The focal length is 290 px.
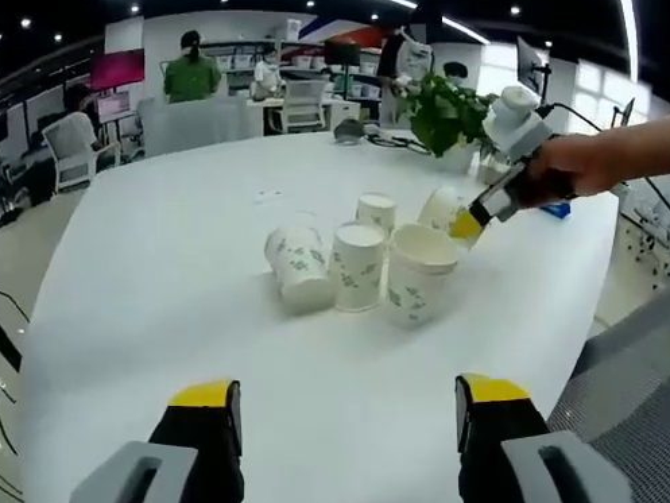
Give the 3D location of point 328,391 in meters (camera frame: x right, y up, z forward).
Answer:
(-0.007, -0.129, 0.240)

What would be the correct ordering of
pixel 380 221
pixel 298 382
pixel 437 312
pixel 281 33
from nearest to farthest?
pixel 298 382 → pixel 437 312 → pixel 380 221 → pixel 281 33

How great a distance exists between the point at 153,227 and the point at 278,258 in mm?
321

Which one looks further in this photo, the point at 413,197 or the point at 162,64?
the point at 162,64

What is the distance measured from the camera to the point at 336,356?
10.79 inches

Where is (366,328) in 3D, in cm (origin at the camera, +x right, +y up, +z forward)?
(3.4, -8.5, 30.7)

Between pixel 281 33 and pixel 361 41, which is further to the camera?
pixel 361 41

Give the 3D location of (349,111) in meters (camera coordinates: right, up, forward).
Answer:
(0.161, 1.613, 3.000)

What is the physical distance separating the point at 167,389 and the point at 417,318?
0.895 ft

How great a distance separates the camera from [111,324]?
268 mm

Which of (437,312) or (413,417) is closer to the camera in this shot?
(413,417)

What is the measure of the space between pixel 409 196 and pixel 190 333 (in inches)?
21.00

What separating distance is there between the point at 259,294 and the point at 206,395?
254 mm

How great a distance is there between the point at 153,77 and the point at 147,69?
7.30 inches

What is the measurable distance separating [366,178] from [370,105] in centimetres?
537.3

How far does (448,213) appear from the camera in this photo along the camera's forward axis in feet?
1.175

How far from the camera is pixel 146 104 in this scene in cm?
319.3

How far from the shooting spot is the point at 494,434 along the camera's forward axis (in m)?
0.060

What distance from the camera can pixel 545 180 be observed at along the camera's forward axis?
9.98 inches

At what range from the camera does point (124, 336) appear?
258 mm

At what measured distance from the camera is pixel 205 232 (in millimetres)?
456

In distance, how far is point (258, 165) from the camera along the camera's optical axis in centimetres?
77.2

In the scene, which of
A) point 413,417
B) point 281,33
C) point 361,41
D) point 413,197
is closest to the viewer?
point 413,417
